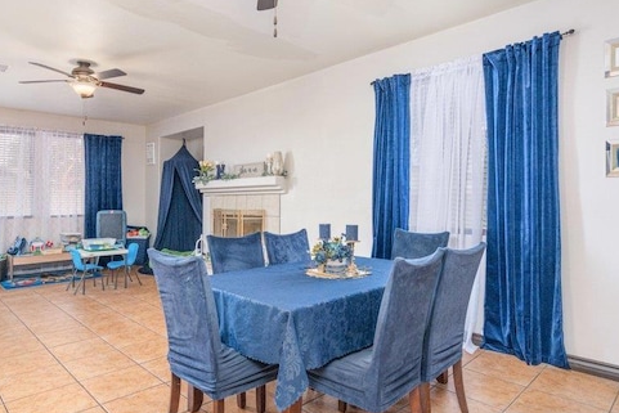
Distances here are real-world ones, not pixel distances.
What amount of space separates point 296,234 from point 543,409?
1993 mm

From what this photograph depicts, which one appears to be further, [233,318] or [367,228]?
[367,228]

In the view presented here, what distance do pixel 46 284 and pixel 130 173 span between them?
8.63 ft

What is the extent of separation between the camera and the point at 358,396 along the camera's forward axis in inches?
69.8

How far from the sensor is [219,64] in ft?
14.4

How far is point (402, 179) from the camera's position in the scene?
12.5 ft

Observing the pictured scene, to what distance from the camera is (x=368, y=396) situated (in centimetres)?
174

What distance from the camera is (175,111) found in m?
6.62

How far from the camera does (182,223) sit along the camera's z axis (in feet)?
21.8

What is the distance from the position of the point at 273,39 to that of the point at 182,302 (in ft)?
9.06

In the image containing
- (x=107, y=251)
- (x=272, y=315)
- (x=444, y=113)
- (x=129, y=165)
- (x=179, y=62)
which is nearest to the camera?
(x=272, y=315)

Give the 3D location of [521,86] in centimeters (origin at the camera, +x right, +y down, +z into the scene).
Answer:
(160, -91, 319)

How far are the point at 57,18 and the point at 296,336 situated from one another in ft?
10.5

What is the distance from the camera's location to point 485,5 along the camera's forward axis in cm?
323

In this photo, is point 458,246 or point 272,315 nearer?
point 272,315

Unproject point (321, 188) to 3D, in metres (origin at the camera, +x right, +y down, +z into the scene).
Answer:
(0.12, -0.20, 4.62)

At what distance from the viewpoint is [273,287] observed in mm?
2169

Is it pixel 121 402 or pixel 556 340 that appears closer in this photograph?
pixel 121 402

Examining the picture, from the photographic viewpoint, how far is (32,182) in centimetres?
632

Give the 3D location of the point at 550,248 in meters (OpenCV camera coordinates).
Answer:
(1.73, 0.31, 3.05)

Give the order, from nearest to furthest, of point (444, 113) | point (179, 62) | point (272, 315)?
point (272, 315), point (444, 113), point (179, 62)

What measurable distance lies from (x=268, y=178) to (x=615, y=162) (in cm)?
331

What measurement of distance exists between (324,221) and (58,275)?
465cm
